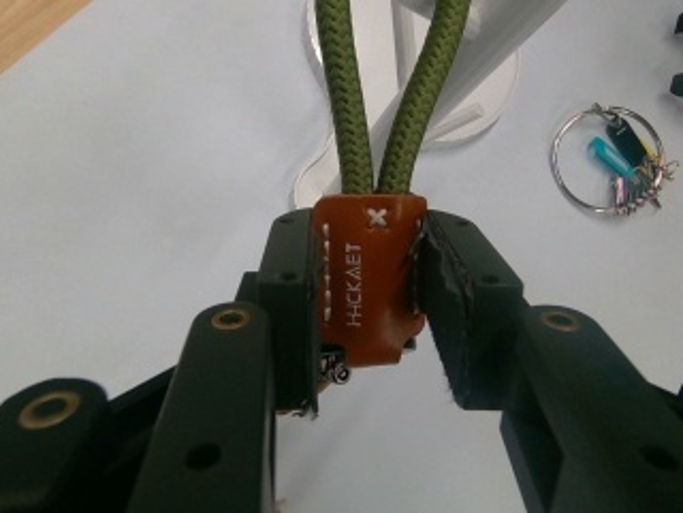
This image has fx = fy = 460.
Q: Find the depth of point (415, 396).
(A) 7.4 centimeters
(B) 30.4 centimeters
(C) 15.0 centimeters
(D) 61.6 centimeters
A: (B) 30.4 centimeters
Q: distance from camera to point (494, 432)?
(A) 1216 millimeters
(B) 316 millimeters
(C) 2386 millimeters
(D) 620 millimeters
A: (B) 316 millimeters
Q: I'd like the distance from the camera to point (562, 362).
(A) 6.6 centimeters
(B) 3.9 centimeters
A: (A) 6.6 centimeters
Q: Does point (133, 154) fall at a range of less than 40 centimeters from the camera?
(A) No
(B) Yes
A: (B) Yes
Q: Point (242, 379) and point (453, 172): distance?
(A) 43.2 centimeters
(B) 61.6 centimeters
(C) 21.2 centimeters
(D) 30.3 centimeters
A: (D) 30.3 centimeters
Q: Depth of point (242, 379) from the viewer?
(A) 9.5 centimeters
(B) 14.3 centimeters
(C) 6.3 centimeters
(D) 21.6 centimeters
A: (C) 6.3 centimeters
